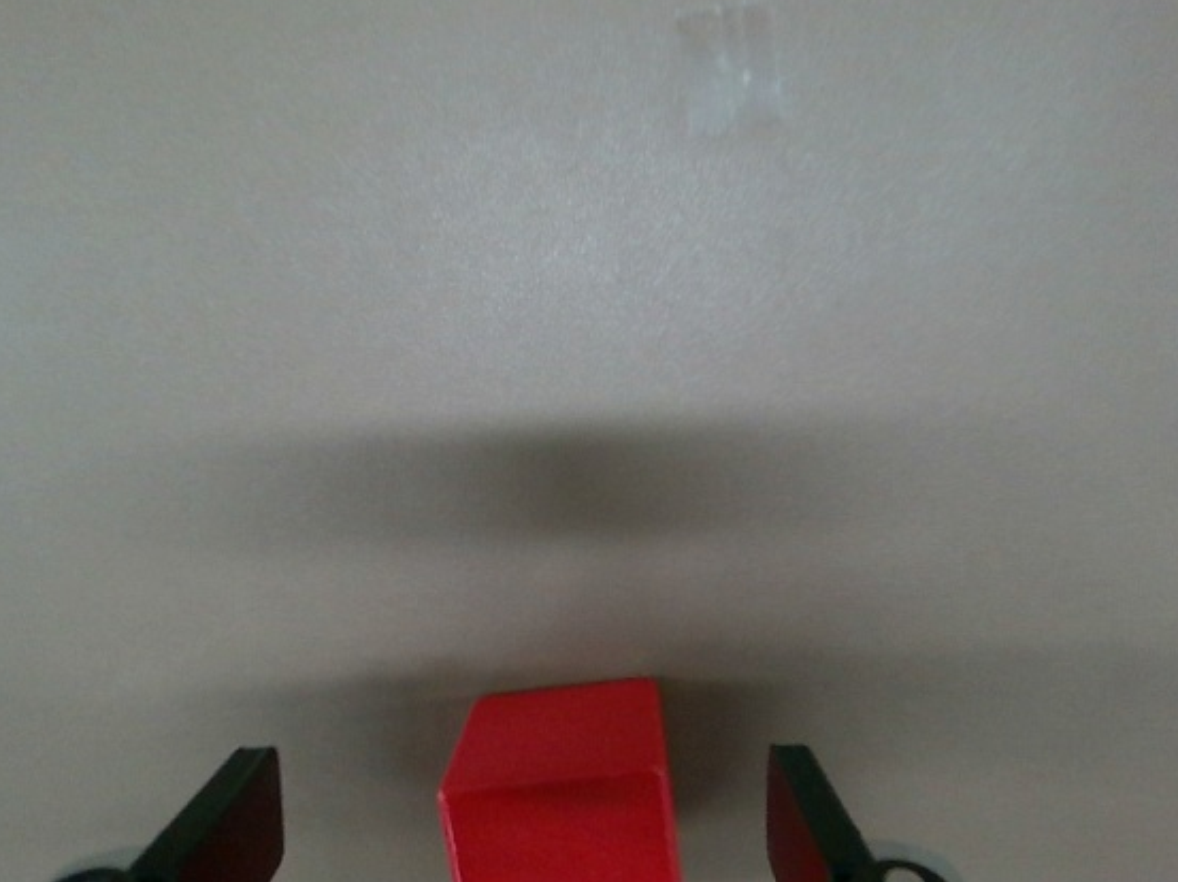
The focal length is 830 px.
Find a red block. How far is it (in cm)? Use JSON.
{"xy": [554, 799], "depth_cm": 17.5}
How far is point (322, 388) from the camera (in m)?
0.215
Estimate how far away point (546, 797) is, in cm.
17.5
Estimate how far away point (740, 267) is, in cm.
20.9
